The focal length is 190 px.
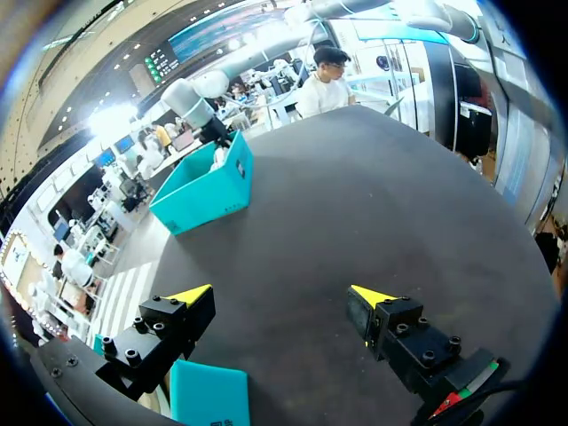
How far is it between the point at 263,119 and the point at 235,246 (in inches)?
104.38

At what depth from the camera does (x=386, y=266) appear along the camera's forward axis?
26.3cm

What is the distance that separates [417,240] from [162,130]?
18.901 ft

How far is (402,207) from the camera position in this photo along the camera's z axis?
32.7cm

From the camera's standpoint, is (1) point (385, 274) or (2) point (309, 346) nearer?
(2) point (309, 346)

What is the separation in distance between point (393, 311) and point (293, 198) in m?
0.421

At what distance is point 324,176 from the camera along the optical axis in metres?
0.493

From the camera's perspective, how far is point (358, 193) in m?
0.402

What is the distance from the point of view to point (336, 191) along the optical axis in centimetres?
43.4

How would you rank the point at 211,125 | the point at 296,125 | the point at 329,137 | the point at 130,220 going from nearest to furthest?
the point at 211,125 → the point at 329,137 → the point at 296,125 → the point at 130,220

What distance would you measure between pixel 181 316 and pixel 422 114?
2281 millimetres

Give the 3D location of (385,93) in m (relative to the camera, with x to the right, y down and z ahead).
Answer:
(2.285, -2.737, 3.007)

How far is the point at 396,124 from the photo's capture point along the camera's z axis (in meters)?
0.573

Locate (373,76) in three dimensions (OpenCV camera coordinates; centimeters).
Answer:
(104.2, -161.1, 150.7)

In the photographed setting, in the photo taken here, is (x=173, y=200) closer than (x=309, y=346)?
No

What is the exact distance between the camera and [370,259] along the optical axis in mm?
283

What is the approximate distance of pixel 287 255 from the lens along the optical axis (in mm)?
355

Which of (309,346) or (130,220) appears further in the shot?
(130,220)

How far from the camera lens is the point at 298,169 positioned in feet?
1.862

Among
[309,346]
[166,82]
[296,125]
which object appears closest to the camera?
[309,346]

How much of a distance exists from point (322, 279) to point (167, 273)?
1.390 feet

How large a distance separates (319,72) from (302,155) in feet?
3.178

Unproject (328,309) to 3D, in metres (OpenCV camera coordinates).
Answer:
(0.070, 0.138, 0.253)
